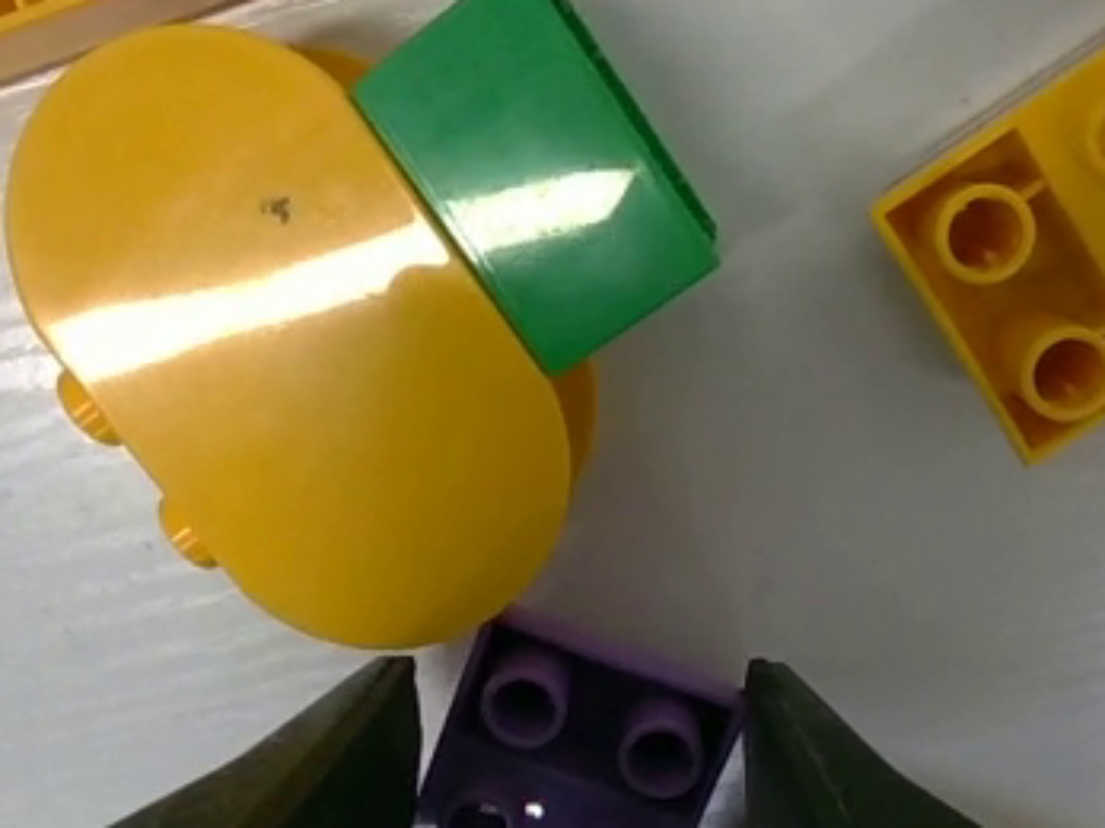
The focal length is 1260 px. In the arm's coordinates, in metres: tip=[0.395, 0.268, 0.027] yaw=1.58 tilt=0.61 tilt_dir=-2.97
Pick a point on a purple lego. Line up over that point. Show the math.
Purple lego: pixel (581, 756)
Going straight down, the gripper lands at: (577, 693)
Error right in the image ≈ 0.002 m
Error up in the image ≈ -0.004 m
Image right, in the arm's axes = (cos(yaw), sin(yaw)) = (cos(1.58), sin(1.58)) = (-0.009, 1.000)
Image up, in the arm's axes = (-sin(yaw), cos(yaw)) = (-1.000, -0.009)
Move = error right * image right + error up * image up = 0.002 * (-0.009, 1.000) + (-0.004) * (-1.000, -0.009) = (0.004, 0.002) m
Target = tip + move = (0.395, 0.268) + (0.004, 0.002) = (0.399, 0.270) m
Distance to move = sqrt(0.004^2 + 0.002^2) = 0.004 m
Lined up before moving (within 0.02 m)? 0.004 < 0.02, so yes
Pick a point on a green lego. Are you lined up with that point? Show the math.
Green lego: pixel (504, 109)
Going straight down, the gripper lands at: (577, 693)
Error right in the image ≈ -0.002 m
Error up in the image ≈ 0.065 m
Image right, in the arm's axes = (cos(yaw), sin(yaw)) = (cos(1.58), sin(1.58)) = (-0.009, 1.000)
Image up, in the arm's axes = (-sin(yaw), cos(yaw)) = (-1.000, -0.009)
Move = error right * image right + error up * image up = -0.002 * (-0.009, 1.000) + 0.065 * (-1.000, -0.009) = (-0.065, -0.003) m
Target = tip + move = (0.395, 0.268) + (-0.065, -0.003) = (0.330, 0.265) m
Distance to move = sqrt((-0.065)^2 + (-0.003)^2) = 0.065 m
Lined up (within 0.02 m)? 0.065 >= 0.02, so no
